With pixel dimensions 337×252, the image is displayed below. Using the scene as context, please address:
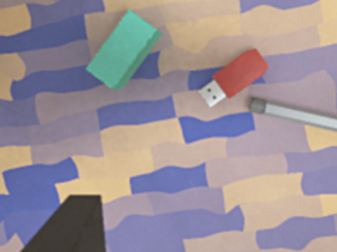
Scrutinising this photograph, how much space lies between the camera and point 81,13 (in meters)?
0.262

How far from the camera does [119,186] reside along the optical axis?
0.267 metres

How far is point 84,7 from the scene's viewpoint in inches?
10.30

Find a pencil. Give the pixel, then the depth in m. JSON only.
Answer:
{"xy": [321, 120], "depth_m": 0.237}

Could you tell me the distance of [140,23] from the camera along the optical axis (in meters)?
0.236

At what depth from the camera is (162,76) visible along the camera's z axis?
0.845ft

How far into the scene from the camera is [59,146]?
0.271 meters

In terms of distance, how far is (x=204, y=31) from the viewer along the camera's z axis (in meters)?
0.252

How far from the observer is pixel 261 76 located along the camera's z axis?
0.815 feet

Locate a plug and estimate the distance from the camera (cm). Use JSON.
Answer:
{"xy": [235, 77], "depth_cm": 24.2}

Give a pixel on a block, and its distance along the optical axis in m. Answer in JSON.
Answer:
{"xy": [124, 50], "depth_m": 0.239}

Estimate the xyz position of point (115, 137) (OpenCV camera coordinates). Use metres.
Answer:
(-0.032, 0.007, 0.265)
